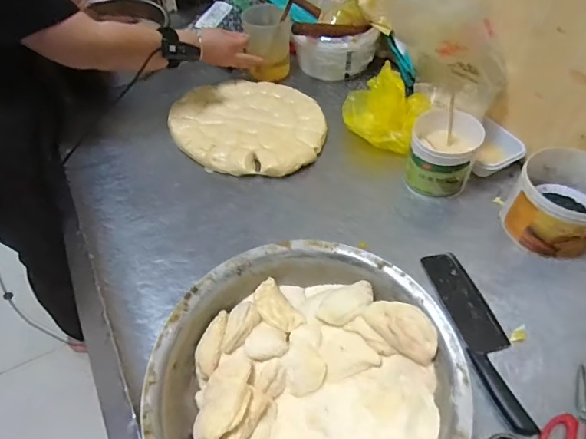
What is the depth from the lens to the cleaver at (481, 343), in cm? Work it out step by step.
Opposite edges: (440, 254), (533, 436)
Actual size across the view ~ 29.9 cm
Size in the image = sqrt((533 - 440)**2 + (436 - 254)**2) = 204 px
Focal length ~ 430 px
Distance = focal length * actual size / size in the image = 430 * 29.9 / 204 = 63.0 cm
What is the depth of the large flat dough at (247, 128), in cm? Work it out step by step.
Opposite edges: (167, 126), (326, 130)
Actual size across the view ~ 34.3 cm
Size in the image = sqrt((326 - 167)**2 + (130 - 126)**2) = 159 px
Distance = focal length * actual size / size in the image = 430 * 34.3 / 159 = 92.8 cm
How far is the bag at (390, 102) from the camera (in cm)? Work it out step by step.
Opposite edges: (347, 94), (408, 150)
Actual size across the view ~ 16.6 cm
Size in the image = sqrt((408 - 347)**2 + (150 - 94)**2) = 83 px
Distance = focal length * actual size / size in the image = 430 * 16.6 / 83 = 86.0 cm
